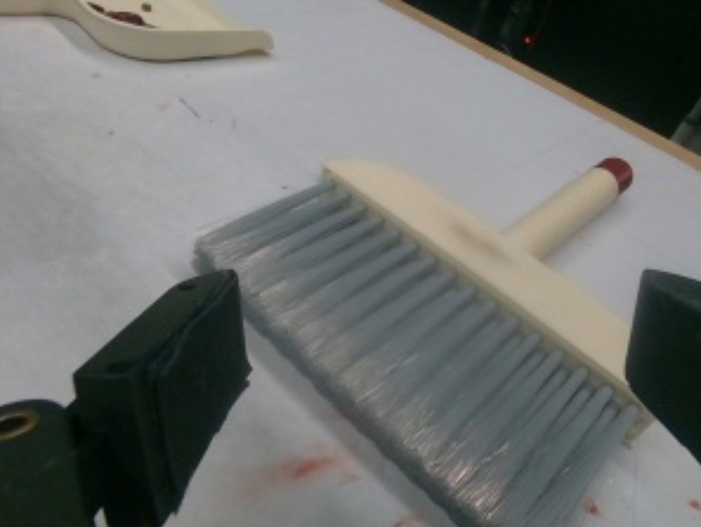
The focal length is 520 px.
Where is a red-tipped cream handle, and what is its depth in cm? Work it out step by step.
Position in the image: (593, 192)
Edge pixels: (559, 189), (585, 223)
Span in pixels = sqrt((585 - 559)^2 + (223 - 189)^2) = 43 px
Actual span: about 2.2 cm
Depth = focal length * actual span / span in pixels = 520 * 2.2 / 43 = 26.6 cm
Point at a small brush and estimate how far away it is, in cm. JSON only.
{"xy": [454, 343], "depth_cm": 17.1}
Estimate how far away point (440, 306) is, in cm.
18.2
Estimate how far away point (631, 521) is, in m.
0.16
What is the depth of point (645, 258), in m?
0.27
